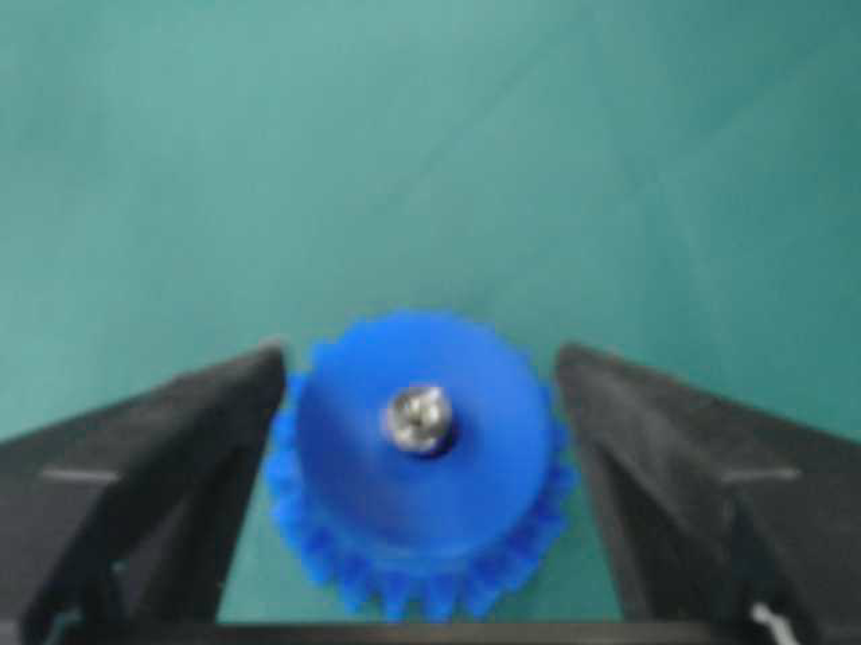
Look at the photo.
Please tell me whether the shaft or the green cloth is farther from the camera. -> the green cloth
How far from the camera would you say the small gear is? Measure in cm. No need to be exact. -> about 16 centimeters
